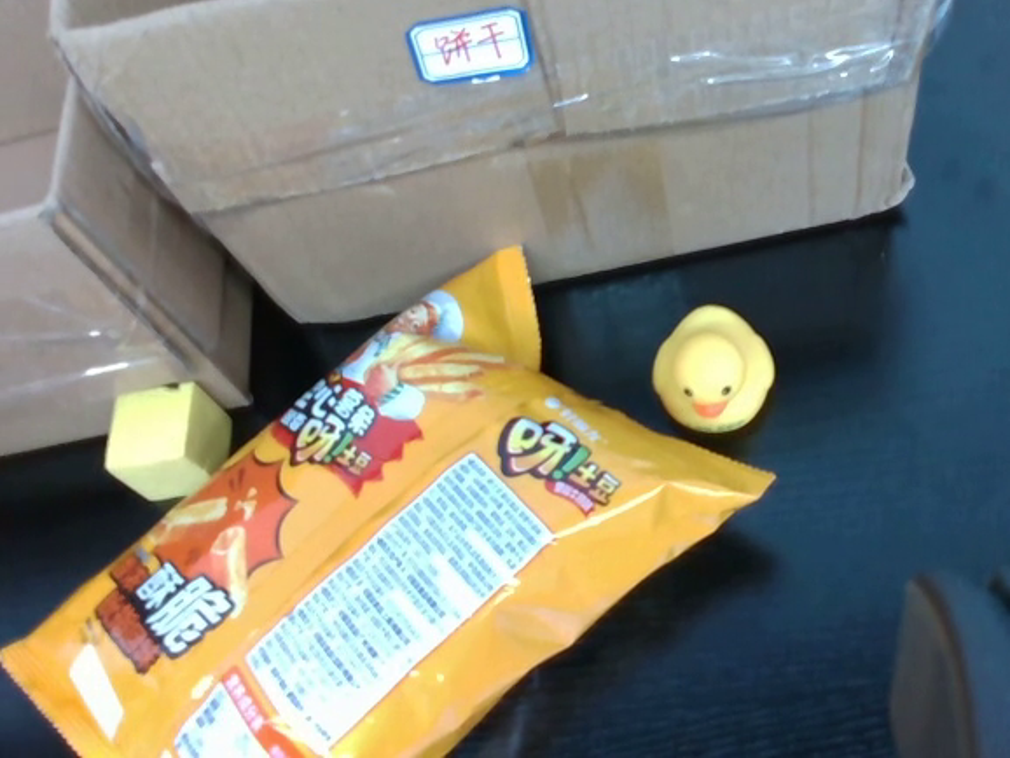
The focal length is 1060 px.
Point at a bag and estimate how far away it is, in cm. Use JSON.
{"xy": [369, 584], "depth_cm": 35.1}
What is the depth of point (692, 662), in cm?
38.4
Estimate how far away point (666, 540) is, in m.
0.365
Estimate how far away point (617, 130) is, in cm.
38.6
